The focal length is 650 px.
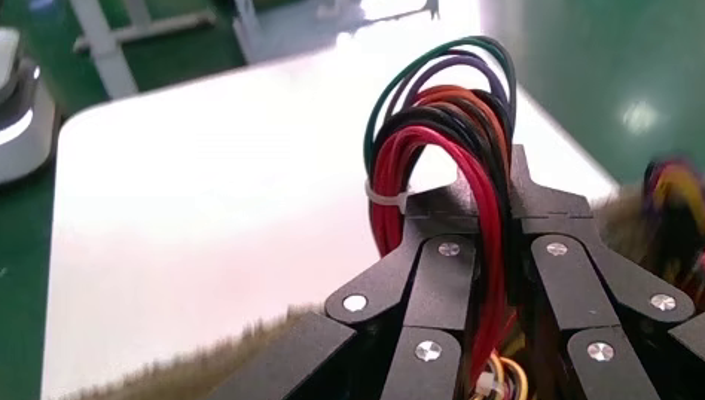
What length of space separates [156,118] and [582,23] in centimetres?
193.4

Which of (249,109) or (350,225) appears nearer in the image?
(350,225)

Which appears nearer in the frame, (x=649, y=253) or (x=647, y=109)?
(x=649, y=253)

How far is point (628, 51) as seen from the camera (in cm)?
217.2

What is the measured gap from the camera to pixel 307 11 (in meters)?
1.69

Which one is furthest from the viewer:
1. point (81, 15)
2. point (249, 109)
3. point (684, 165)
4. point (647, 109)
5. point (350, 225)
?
point (647, 109)

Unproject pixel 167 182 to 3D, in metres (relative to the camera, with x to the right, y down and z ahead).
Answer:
(-0.215, -0.023, 0.811)

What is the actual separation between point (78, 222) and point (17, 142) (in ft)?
3.98

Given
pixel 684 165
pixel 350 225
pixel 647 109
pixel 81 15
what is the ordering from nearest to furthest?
pixel 684 165 → pixel 350 225 → pixel 81 15 → pixel 647 109

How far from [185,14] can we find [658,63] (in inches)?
70.46

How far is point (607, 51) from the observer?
86.30 inches

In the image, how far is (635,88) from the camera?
2011mm

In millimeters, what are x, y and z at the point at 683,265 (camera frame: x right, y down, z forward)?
(147, 30, 272)

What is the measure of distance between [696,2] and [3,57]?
2360 millimetres

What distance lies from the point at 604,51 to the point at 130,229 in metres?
1.92

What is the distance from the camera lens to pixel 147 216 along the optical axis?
77.2 cm

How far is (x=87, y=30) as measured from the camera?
4.861 ft

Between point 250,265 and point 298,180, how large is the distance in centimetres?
13.1

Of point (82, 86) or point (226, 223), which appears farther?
point (82, 86)

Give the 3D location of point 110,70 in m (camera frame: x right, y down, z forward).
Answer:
(-0.543, -0.298, 1.557)

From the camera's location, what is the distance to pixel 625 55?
215.4 cm

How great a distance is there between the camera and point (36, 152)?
1.90m

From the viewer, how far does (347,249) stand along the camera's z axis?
26.61 inches
